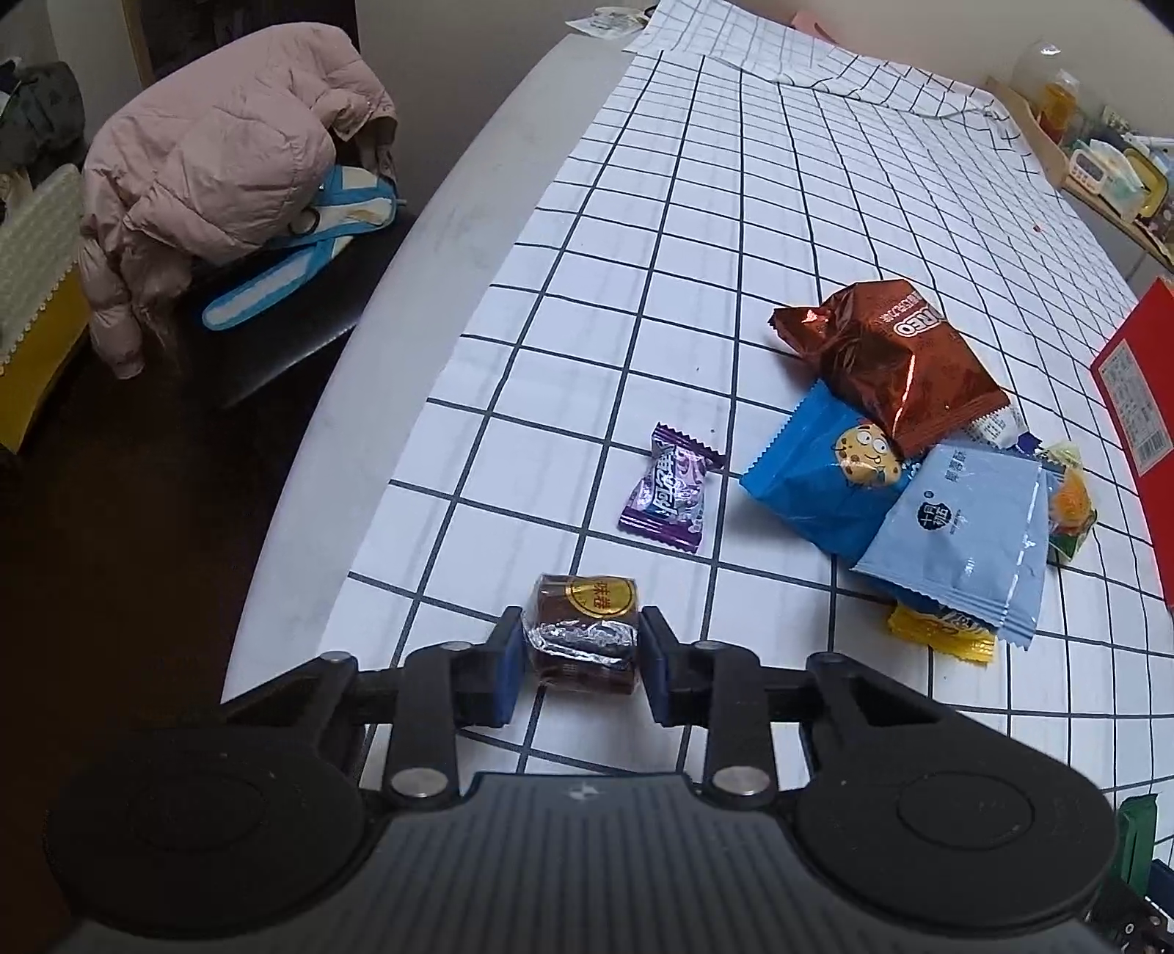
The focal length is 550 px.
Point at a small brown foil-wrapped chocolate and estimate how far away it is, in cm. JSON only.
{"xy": [585, 630], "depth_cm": 14.1}
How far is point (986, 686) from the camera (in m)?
0.168
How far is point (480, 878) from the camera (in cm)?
4.5
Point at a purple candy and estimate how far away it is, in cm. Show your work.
Position in the image: (668, 489)
Opposite edges: (656, 540), (692, 439)
Span in pixels = √((692 - 656)² + (540 - 439)²) = 107 px
True span ≈ 4.0 cm
Distance = focal length × true span / span in pixels = 550 × 4.0 / 107 = 20.6 cm
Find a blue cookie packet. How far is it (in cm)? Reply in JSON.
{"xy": [826, 481], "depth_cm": 17.5}
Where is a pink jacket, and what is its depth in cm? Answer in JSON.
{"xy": [221, 147], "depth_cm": 51.9}
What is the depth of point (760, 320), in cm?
25.7
